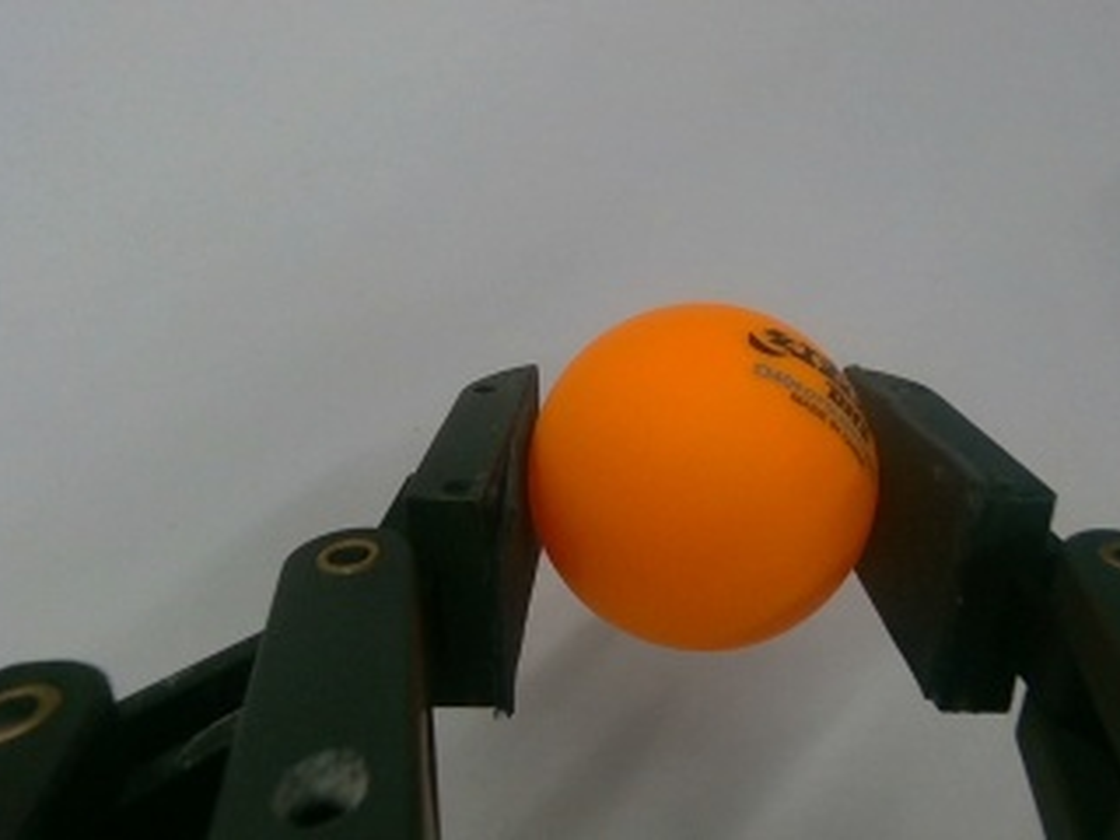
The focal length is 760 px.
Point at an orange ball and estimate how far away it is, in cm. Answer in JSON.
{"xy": [701, 446], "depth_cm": 8.0}
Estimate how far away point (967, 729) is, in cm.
13.0
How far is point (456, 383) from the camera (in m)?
0.164
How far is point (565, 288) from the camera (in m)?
0.180
